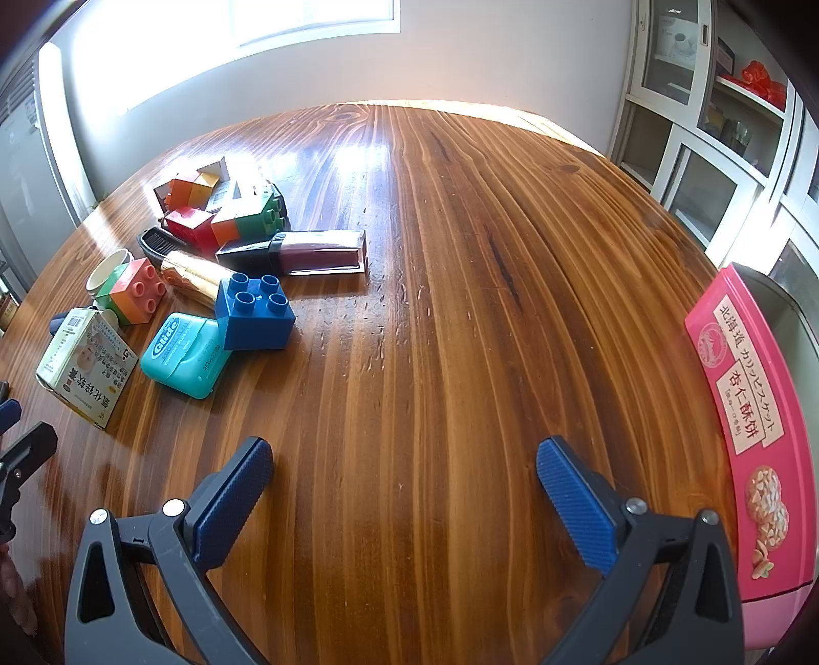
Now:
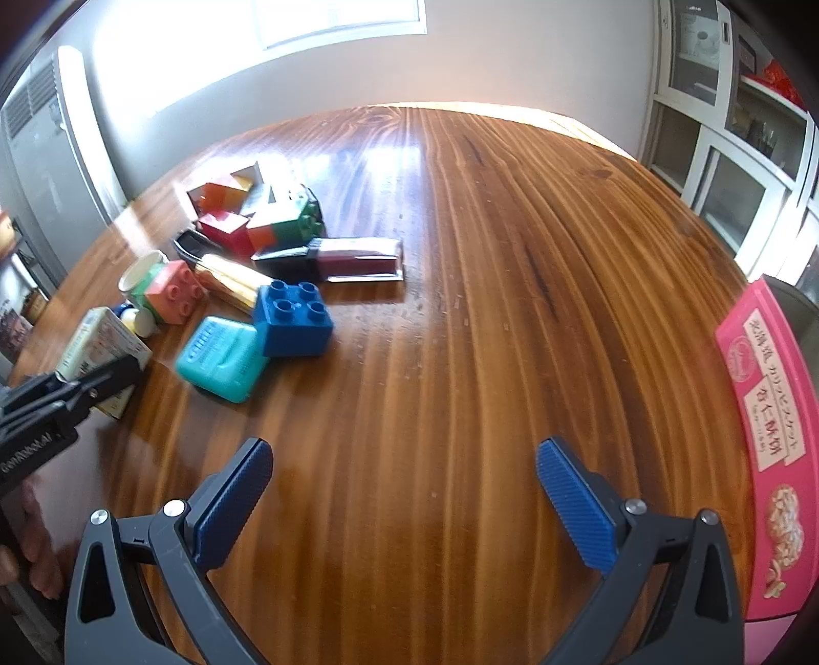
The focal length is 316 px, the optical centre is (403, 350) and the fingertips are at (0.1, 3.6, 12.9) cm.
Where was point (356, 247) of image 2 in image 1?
[318, 240]
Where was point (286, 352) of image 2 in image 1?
[248, 345]
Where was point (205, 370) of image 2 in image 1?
[168, 366]
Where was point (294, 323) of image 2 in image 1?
[255, 315]
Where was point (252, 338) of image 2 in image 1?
[214, 332]
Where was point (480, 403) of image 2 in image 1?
[445, 392]
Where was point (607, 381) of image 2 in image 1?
[575, 368]
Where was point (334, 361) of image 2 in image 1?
[296, 354]
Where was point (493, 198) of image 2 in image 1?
[457, 192]
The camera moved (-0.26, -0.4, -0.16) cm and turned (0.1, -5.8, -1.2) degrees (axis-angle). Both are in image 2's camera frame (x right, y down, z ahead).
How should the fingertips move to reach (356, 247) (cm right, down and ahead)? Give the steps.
Match in image 1: (318, 240)
Lens distortion: small
Without the rotation = (318, 240) rotated by (-0.1, 5.8, 1.2) degrees = (354, 242)
Parallax in y = 242 - 247 = -5 px, too small to triangulate
Estimated depth: about 16.7 cm
Right of the camera: about -2.6 cm
Down from the camera: about -5.7 cm
Offset = (right, down, depth) - fingertips = (-2.6, -5.7, 16.7) - (0.1, 3.6, 12.9) = (-2.7, -9.3, 3.8) cm
Between the fingers? no
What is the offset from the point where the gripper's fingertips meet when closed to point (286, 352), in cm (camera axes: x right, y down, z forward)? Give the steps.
Match in image 1: (248, 345)
Lens distortion: small
Without the rotation = (248, 345) rotated by (-0.1, 5.8, 1.2) degrees = (286, 343)
Parallax in y = 343 - 352 = -9 px, too small to triangulate
Estimated depth: about 13.8 cm
Right of the camera: about -5.3 cm
Down from the camera: about 0.1 cm
Offset = (right, down, depth) - fingertips = (-5.3, 0.1, 13.8) - (0.1, 3.6, 12.9) = (-5.4, -3.5, 0.9) cm
Between the fingers? no
